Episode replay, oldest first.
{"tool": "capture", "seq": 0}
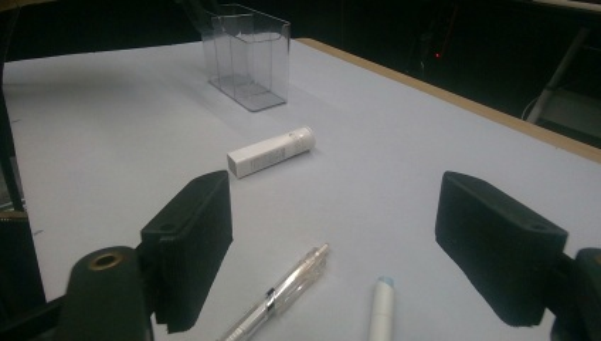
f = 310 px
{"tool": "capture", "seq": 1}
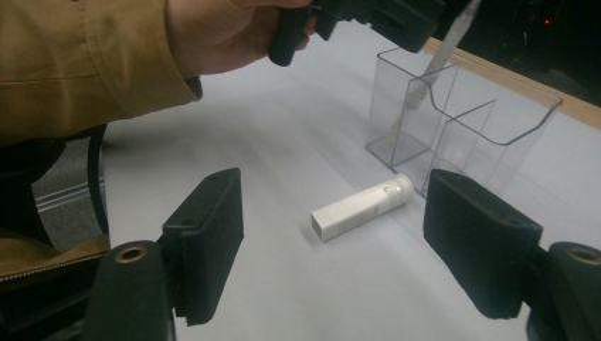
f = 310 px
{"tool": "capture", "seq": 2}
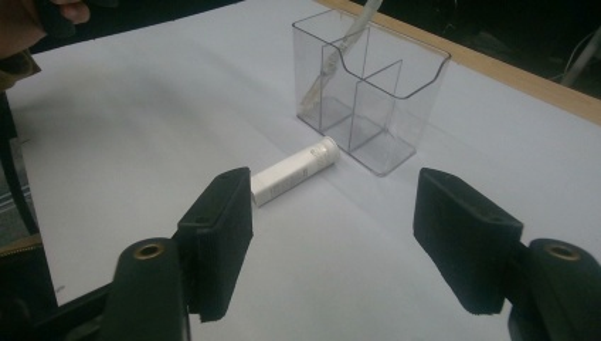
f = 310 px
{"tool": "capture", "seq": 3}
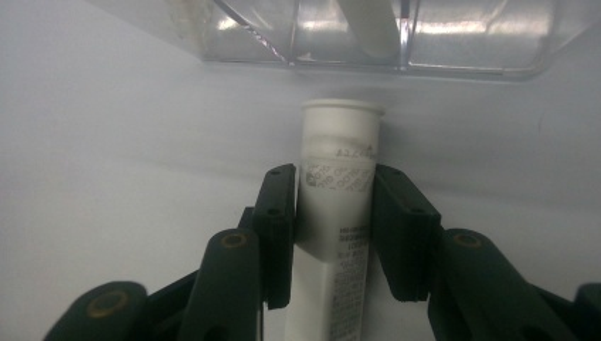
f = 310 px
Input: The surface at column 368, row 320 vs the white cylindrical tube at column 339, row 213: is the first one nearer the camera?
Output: No
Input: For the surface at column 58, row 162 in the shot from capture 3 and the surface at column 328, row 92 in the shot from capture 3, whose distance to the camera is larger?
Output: The farther one is the surface at column 58, row 162 in the shot from capture 3.
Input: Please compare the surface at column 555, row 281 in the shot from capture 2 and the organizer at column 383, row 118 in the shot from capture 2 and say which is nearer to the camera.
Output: The surface at column 555, row 281 in the shot from capture 2, I think.
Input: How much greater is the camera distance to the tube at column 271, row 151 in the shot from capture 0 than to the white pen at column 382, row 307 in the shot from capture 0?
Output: 11.1 cm farther.
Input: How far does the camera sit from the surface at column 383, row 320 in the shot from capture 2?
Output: The depth is 20.0 cm.
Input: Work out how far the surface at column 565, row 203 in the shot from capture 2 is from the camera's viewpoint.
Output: I'd say 26.4 cm.
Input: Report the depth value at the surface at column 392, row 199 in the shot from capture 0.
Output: Looks like 27.8 cm.
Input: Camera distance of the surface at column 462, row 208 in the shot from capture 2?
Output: About 7.5 cm from the camera.
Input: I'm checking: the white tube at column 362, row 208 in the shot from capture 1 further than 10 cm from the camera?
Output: Yes
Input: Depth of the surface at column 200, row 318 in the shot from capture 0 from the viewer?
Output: About 17.9 cm from the camera.
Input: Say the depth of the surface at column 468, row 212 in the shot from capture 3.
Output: About 10.2 cm from the camera.
